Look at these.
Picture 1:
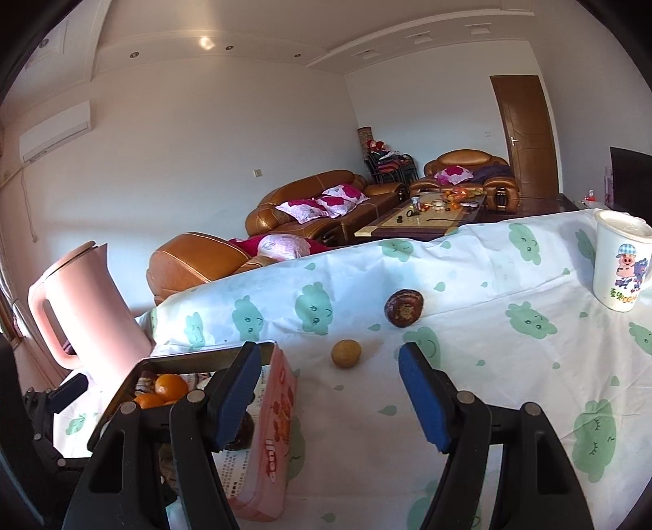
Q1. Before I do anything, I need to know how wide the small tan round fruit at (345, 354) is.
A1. Approximately 2.7 centimetres.

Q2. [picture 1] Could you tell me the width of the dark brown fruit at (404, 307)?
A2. It's about 4.2 centimetres across.

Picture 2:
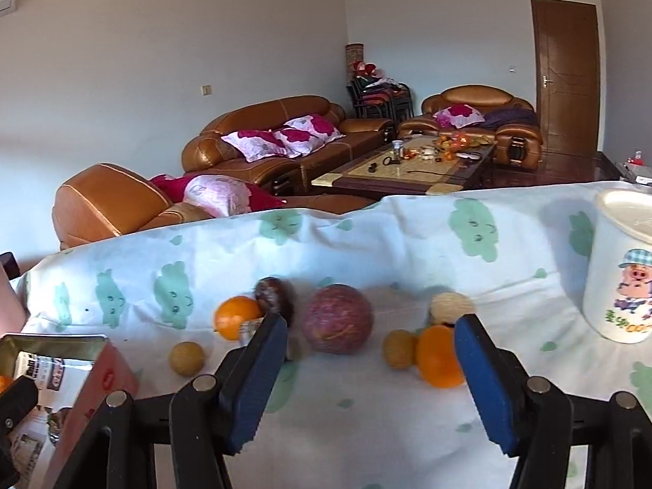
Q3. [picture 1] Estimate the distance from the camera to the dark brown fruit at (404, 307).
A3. Estimated at 24.5 centimetres.

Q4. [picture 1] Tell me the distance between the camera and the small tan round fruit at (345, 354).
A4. Depth: 21.8 centimetres.

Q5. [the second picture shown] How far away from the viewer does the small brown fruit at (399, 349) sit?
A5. Estimated at 19.7 centimetres.

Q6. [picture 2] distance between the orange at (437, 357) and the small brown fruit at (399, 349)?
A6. Roughly 2.8 centimetres in a straight line.

